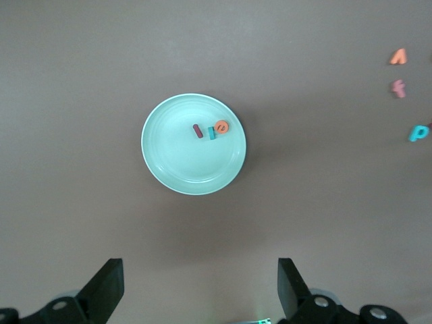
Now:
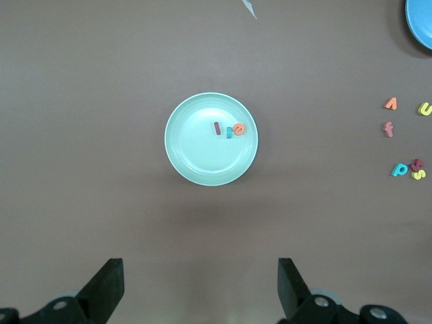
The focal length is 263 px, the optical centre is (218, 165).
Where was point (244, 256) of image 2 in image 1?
[257, 254]
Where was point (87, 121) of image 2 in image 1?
[60, 152]
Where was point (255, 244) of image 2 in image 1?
[266, 241]
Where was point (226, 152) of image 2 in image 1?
[214, 154]
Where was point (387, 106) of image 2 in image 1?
[393, 61]
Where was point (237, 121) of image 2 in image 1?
[218, 118]
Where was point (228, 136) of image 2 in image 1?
[212, 137]
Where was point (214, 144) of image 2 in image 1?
[198, 149]
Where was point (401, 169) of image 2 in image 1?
[420, 132]
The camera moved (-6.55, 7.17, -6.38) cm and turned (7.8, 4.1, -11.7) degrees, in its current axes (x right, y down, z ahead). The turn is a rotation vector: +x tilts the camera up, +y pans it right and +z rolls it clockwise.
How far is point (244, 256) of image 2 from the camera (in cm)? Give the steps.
Match in image 1: (257, 254)
Lens distortion: small
Without the rotation = (257, 254) rotated by (-7.8, -4.1, 11.7) degrees = (216, 300)
Disparity in y = 300 − 256 = 44 px
Pixels from centre = 300 − 165 = 135 px
Depth = (focal length × move down − pixels from centre × move ahead) ÷ disparity = (263 × 7.17 − 135 × (-6.38)) ÷ 44 = (1885.71 − (-861.3)) ÷ 44 = 2747.01 ÷ 44 = 62.4 cm
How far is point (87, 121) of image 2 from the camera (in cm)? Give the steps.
Match in image 1: (60, 152)
Lens distortion: small
Without the rotation = (60, 152) rotated by (-7.8, -4.1, 11.7) degrees = (37, 153)
Disparity in x = 37 − 87 = -50 px
Pixels from centre = 37 − 218 = -181 px
Depth = (focal length × move right − pixels from centre × move ahead) ÷ disparity = (263 × (-6.55) − (-181) × (-6.38)) ÷ (-50) = (-1722.65 − 1154.78) ÷ (-50) = -2877.43 ÷ (-50) = 57.5 cm
